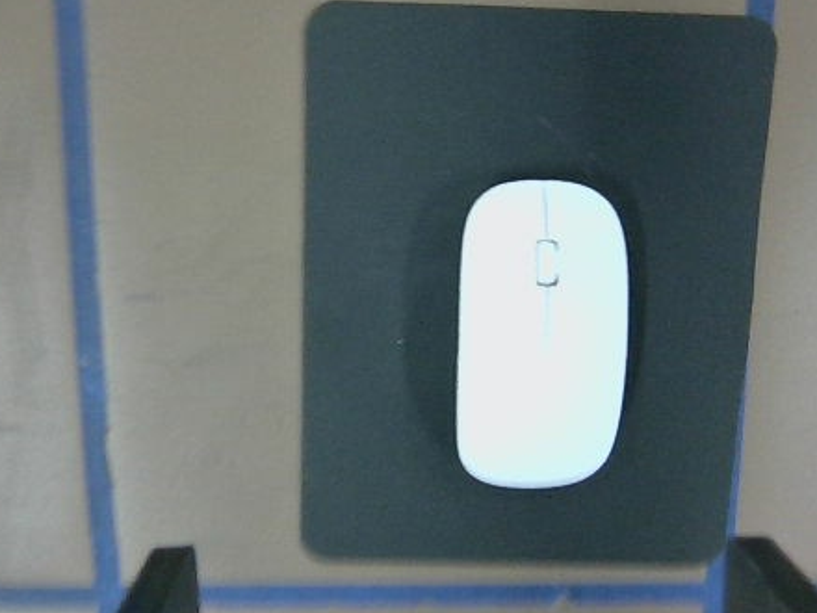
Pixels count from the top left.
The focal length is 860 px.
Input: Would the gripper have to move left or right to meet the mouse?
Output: Right.
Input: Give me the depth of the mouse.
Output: 28.9 centimeters.
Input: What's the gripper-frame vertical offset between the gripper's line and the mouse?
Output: 3.5 centimeters up.
